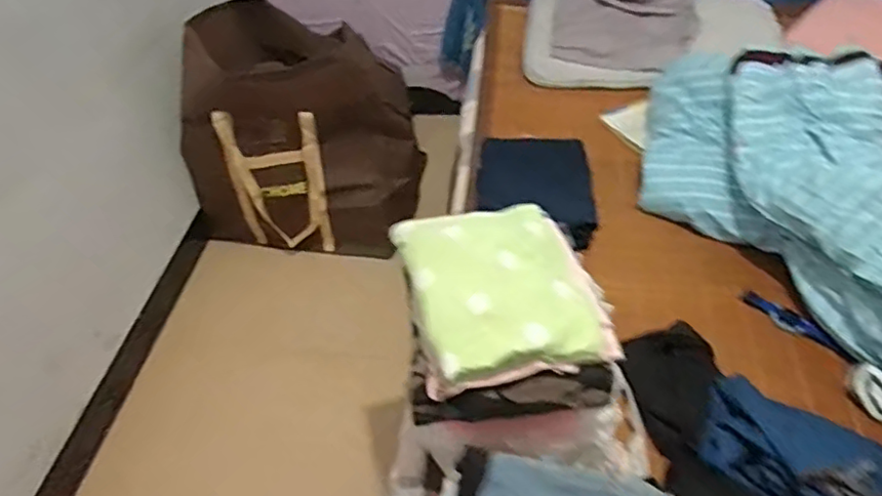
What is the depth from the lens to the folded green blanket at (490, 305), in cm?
87.5
